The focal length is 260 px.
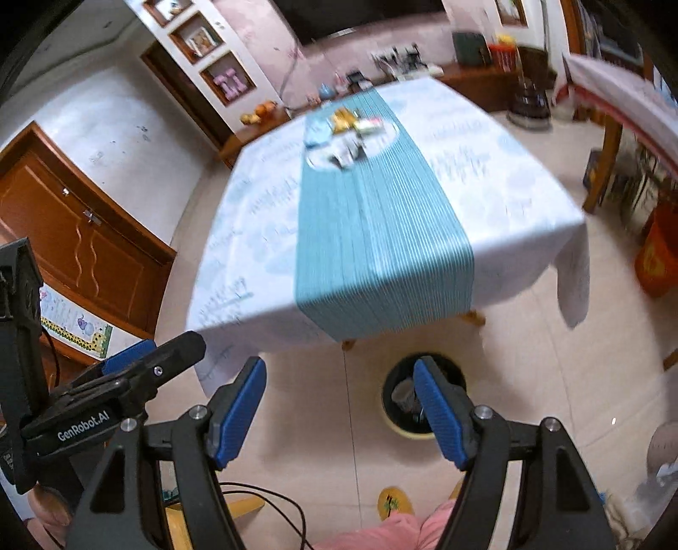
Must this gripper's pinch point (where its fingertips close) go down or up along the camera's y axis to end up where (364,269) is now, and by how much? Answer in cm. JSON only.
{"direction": "up", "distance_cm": 6.3}

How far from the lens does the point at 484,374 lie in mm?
724

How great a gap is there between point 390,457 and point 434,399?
2.705 feet

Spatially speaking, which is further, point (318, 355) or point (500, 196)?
point (318, 355)

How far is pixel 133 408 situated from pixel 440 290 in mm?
319

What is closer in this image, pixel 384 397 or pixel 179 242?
pixel 384 397

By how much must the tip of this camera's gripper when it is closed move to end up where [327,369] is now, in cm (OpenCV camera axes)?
(-4.7, 26.2, 83.6)

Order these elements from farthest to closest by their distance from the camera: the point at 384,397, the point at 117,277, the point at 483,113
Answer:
the point at 117,277
the point at 384,397
the point at 483,113

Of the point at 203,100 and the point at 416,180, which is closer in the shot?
the point at 416,180

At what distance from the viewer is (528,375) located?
65.5 centimetres

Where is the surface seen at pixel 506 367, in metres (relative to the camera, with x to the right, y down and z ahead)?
(0.548, 0.251, 0.701)

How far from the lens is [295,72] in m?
1.339

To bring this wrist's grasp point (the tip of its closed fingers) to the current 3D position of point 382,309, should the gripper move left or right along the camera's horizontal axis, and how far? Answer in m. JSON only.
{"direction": "right", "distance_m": 0.054}

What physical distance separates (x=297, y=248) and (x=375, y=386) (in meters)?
0.656

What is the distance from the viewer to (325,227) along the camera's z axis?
0.371 metres

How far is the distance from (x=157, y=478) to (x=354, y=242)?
1.048 ft

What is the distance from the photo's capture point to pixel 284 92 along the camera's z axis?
147.7cm

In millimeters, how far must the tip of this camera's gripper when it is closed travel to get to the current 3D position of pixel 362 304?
199

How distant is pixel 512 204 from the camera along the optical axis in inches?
10.41

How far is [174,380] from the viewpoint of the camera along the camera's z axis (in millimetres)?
1292

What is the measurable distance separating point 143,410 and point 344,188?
0.402 metres

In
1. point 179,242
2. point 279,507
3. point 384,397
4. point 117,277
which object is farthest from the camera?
point 179,242

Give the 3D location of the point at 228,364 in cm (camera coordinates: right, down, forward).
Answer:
(-22.3, 14.7, 47.0)

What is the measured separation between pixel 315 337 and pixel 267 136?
66.4 cm

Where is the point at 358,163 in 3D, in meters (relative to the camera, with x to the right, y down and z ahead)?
(0.034, -0.228, 0.421)

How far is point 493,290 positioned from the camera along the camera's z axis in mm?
315

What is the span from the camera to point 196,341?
13.0cm
